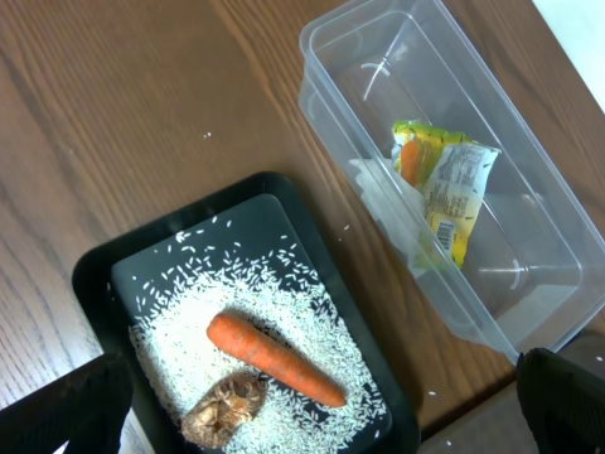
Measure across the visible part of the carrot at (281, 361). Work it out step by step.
True size ≈ 13.1 cm
Opposite edges: (211, 324), (343, 395)
Size in pixels = √((343 - 211)² + (395 - 324)²) = 150 px
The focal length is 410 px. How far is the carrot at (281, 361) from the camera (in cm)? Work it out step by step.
Distance = focal length · true size / size in pixels = 410 · 13.1 / 150 = 35.8 cm
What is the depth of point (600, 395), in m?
0.070
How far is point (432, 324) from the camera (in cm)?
40.2
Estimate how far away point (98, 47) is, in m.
0.375
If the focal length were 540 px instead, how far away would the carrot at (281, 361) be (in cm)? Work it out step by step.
Distance = focal length · true size / size in pixels = 540 · 13.1 / 150 = 47.2 cm
